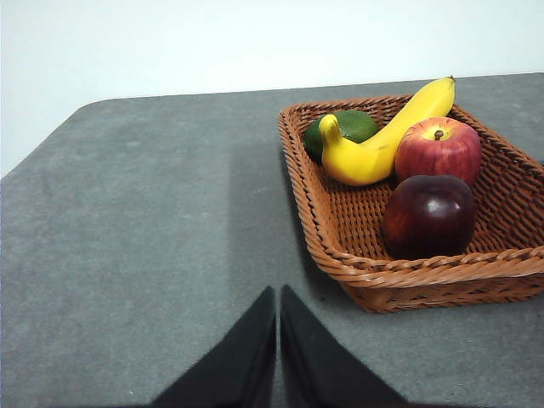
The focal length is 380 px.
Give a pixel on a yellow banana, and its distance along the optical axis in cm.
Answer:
(383, 140), 37.1 cm

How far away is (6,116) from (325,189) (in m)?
0.624

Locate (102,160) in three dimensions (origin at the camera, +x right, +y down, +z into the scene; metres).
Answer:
(-0.219, -0.055, 0.482)

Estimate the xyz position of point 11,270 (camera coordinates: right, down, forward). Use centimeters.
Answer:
(-21.6, 5.4, 31.4)

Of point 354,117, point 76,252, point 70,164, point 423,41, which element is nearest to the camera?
point 76,252

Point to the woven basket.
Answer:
(340,247)

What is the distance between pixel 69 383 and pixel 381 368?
0.184 metres

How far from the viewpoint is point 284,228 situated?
349 millimetres

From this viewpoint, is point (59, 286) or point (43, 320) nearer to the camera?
point (43, 320)

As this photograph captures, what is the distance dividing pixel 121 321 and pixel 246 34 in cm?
53.3

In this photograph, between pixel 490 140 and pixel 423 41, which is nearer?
pixel 490 140

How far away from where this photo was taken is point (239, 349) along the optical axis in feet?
0.275

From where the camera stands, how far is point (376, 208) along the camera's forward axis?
35.2 centimetres

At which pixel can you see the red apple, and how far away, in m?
[438,150], 0.313 m

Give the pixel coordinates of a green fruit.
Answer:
(345,127)

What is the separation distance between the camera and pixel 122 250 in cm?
33.1

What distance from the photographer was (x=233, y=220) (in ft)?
1.190

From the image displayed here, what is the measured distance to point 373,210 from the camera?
35.1 centimetres

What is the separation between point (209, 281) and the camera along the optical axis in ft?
0.969

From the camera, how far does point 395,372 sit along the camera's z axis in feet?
0.746

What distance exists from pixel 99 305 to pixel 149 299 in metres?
0.034

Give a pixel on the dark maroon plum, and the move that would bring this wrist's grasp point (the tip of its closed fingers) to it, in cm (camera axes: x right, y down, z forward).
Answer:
[428,214], offset (9.9, -2.3, 13.4)
